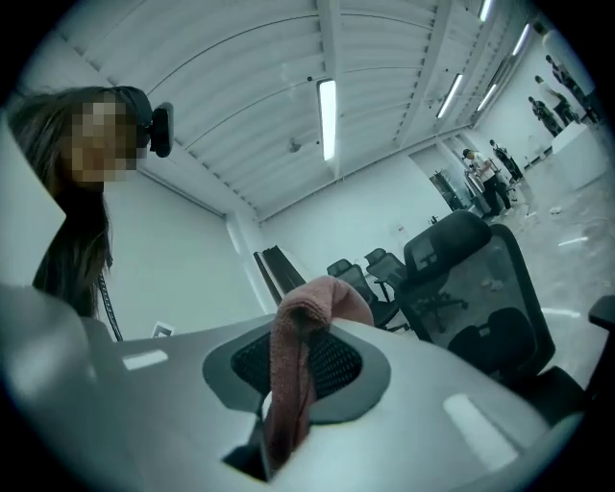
Prompt: distance from camera to the surface at (266, 215), in m? A rough figure will do.
Response: About 3.2 m

Prompt: distance from camera to the ceiling lamp at (327, 115), in m? A rough figure will do.
Response: About 1.3 m

Prompt: distance from camera to the surface at (422, 212), in m? A rough figure will do.
Response: About 2.7 m

Prompt: distance from camera to the surface at (345, 115), in m? A rough figure will do.
Response: About 1.7 m

Prompt: distance from camera to the surface at (248, 181), in m? A rough figure will do.
Response: About 2.3 m

Prompt: distance from camera to the surface at (312, 144), in m? A rough figure will do.
Response: About 2.2 m

Prompt: From the ceiling lamp at (327, 115), how far is the surface at (312, 144), in m? A rough figure will do.
Response: About 0.8 m

Prompt: Say the depth of the surface at (332, 234). [m] A rough figure will do.
Response: About 3.0 m

